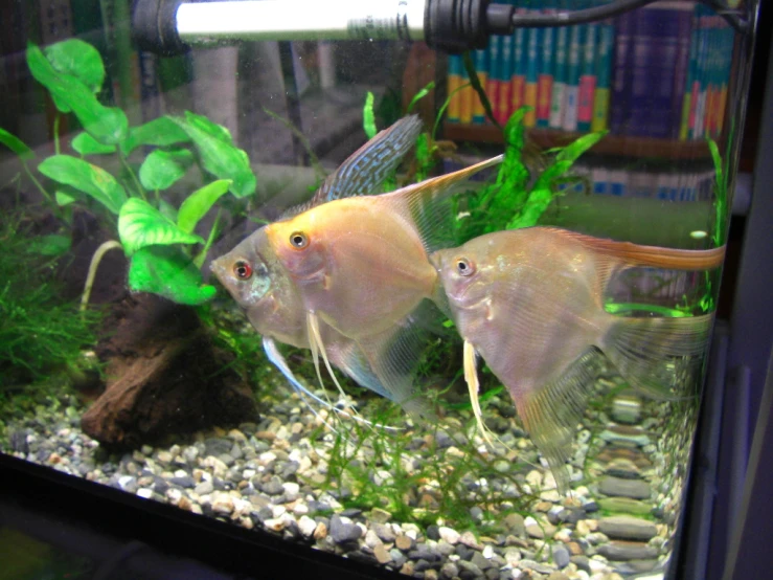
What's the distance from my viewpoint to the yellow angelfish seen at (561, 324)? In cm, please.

32.8 cm

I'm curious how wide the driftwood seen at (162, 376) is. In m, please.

0.077 m

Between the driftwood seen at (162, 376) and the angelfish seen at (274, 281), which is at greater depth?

the driftwood

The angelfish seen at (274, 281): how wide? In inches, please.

3.2 in

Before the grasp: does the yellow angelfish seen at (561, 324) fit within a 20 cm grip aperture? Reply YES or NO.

YES

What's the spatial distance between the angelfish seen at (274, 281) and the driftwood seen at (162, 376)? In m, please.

0.166 m

